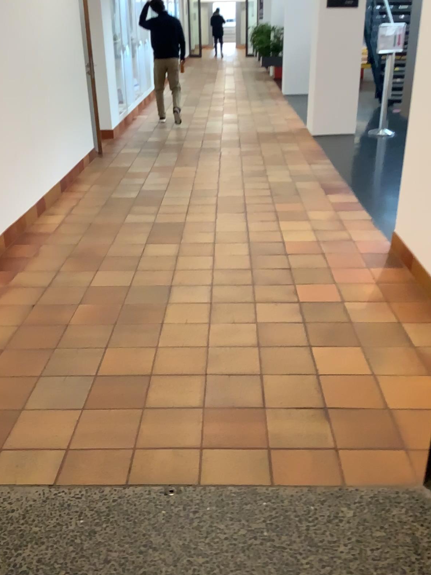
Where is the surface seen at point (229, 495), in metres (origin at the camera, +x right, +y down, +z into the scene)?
(0.05, 0.70, 1.98)

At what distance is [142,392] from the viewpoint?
2.51 metres

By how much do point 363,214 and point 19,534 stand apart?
3709 mm

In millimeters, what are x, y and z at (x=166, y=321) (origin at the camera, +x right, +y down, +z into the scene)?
(-260, 178, 3097)

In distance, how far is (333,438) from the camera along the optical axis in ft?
7.26

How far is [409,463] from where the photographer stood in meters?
2.09

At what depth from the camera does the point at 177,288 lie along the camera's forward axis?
137 inches

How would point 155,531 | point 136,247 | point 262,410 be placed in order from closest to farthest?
point 155,531
point 262,410
point 136,247

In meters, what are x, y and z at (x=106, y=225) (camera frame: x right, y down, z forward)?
(-0.86, -0.49, 4.59)

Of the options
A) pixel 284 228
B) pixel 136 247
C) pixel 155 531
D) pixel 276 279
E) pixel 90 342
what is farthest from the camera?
pixel 284 228

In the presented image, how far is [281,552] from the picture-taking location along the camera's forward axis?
1756 mm

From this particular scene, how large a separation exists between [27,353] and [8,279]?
3.21 feet

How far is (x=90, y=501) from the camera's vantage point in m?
1.95

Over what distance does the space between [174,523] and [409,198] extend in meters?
2.62

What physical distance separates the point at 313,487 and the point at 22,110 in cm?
369

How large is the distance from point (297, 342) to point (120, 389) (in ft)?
2.98

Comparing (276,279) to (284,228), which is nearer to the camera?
(276,279)

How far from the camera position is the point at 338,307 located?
3231 mm

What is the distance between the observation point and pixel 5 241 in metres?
4.27

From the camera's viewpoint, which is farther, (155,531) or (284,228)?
(284,228)

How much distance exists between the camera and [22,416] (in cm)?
237

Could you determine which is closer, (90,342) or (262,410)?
(262,410)

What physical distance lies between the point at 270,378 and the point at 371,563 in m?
0.99
